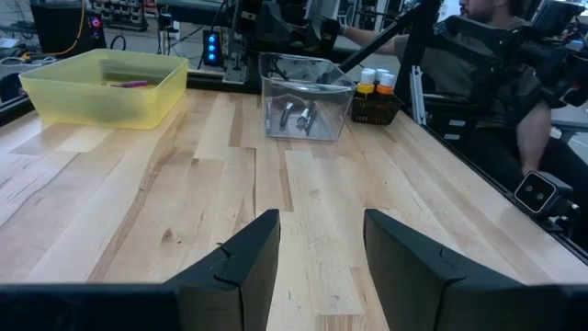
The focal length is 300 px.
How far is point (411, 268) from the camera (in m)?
0.073
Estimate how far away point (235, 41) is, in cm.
69.8
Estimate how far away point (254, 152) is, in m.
0.453
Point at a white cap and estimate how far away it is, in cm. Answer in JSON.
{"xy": [387, 81], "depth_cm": 59.7}
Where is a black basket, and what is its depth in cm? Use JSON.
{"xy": [372, 111], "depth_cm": 61.4}
